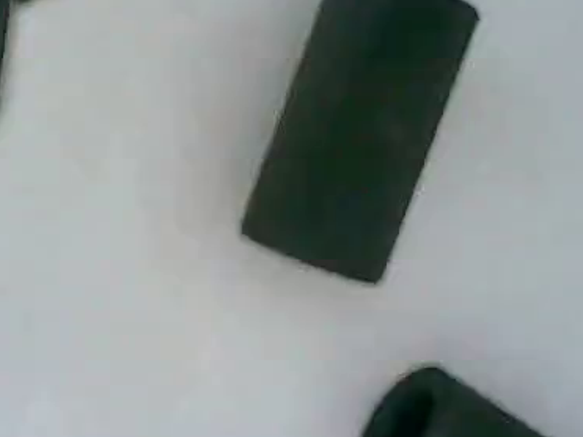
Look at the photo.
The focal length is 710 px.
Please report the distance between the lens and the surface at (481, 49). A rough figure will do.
21 cm
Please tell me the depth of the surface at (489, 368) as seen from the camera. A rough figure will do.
20 cm
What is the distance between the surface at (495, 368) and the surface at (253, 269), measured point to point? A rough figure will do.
7 cm
